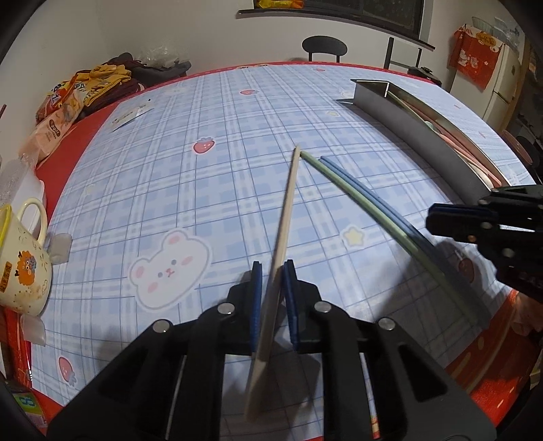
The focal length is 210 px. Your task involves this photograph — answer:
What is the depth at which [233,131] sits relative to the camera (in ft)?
0.745

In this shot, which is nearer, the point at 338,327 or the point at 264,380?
the point at 338,327

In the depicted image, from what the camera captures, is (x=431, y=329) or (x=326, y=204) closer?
(x=431, y=329)

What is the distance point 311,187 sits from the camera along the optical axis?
0.564 ft

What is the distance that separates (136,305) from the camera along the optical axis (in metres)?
0.114

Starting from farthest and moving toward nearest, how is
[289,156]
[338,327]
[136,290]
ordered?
[289,156]
[136,290]
[338,327]

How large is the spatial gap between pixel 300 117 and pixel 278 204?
0.145 m

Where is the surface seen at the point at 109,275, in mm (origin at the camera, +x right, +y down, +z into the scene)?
(-131, 47, 126)

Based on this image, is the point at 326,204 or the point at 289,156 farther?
the point at 289,156

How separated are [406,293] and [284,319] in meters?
0.086

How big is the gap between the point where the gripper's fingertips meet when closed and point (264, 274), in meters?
0.005

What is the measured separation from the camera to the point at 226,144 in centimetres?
21.1

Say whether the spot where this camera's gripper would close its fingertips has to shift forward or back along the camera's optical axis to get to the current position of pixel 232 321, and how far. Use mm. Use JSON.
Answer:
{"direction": "back", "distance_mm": 55}

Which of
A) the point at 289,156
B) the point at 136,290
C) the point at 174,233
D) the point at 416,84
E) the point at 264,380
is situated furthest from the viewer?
the point at 416,84

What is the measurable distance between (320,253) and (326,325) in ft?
0.234

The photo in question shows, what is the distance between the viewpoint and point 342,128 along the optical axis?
0.229m

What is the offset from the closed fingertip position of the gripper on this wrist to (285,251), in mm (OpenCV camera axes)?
(9, -12, 8)

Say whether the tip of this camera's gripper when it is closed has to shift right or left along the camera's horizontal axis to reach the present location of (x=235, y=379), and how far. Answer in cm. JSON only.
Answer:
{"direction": "left", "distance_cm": 2.0}

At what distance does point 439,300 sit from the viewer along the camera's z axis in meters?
0.108

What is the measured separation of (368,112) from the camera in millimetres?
255

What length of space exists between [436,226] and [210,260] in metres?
0.163

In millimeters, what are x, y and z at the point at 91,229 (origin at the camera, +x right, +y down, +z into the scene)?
(-180, 12, 152)

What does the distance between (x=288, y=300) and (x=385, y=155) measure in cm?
19.3

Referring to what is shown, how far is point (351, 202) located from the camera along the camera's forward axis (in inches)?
6.37

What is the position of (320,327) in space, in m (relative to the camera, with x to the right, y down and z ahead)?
(0.019, 0.043, 0.071)

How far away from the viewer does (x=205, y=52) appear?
2.739 ft

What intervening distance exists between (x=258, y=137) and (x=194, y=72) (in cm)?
109.4
